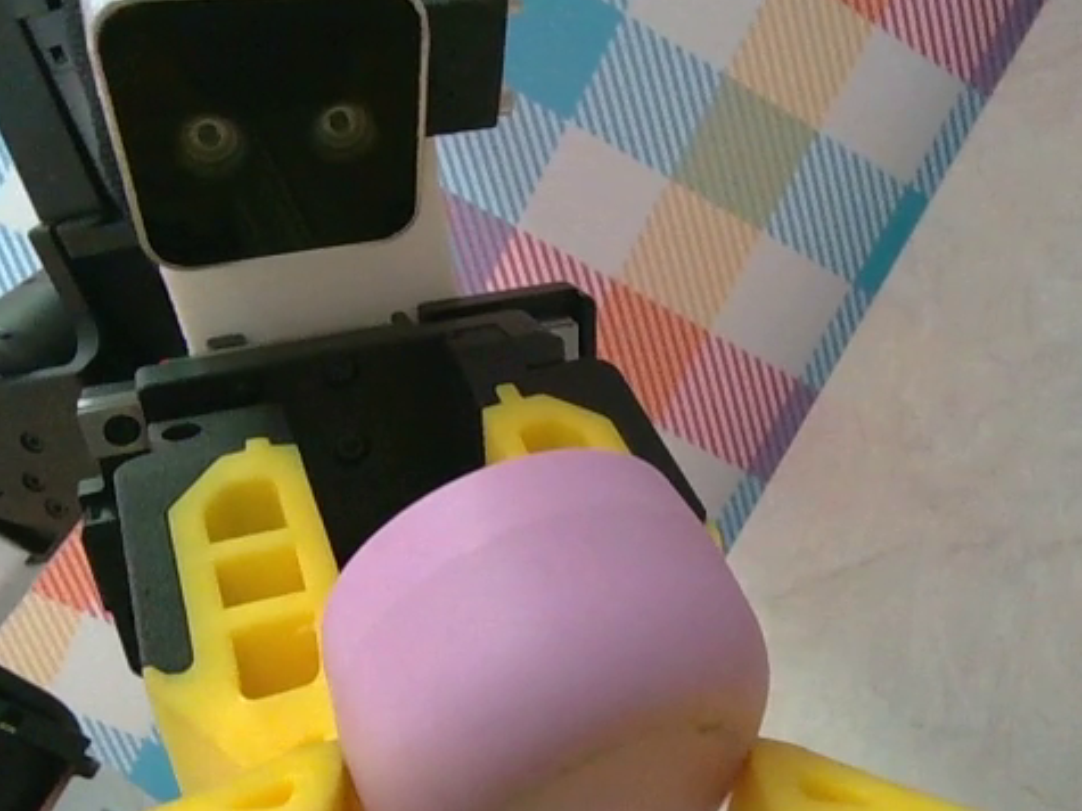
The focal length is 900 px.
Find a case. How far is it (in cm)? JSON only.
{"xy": [543, 695], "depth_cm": 7.1}
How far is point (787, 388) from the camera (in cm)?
73.9
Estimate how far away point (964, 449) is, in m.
0.471
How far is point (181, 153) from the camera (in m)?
0.118
